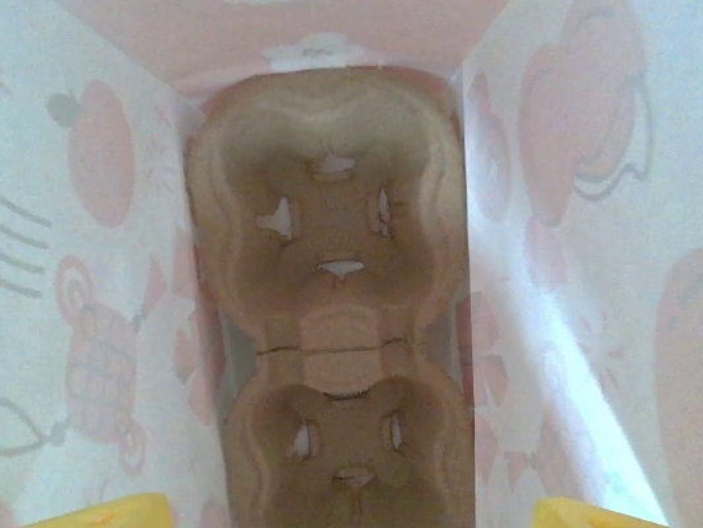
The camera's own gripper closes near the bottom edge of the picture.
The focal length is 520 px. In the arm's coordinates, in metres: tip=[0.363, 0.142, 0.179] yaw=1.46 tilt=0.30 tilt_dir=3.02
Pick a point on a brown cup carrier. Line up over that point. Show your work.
Brown cup carrier: at (329, 331)
Where the gripper would land: (352, 372)
Offset right in the picture ~ -0.009 m
Offset up in the picture ~ 0.016 m
Picture right, in the arm's axes = (cos(yaw), sin(yaw)) = (cos(1.46), sin(1.46)) = (0.111, 0.994)
Picture up, in the arm's axes = (-sin(yaw), cos(yaw)) = (-0.994, 0.111)
Move = offset right * picture right + offset up * picture up = -0.009 * (0.111, 0.994) + 0.016 * (-0.994, 0.111) = (-0.017, -0.007) m
Target = tip + move = (0.363, 0.142) + (-0.017, -0.007) = (0.346, 0.135) m
Length of the move = sqrt((-0.017)**2 + (-0.007)**2) = 0.018 m
Lined up before moving (within 0.02 m)? 0.018 < 0.02, so yes
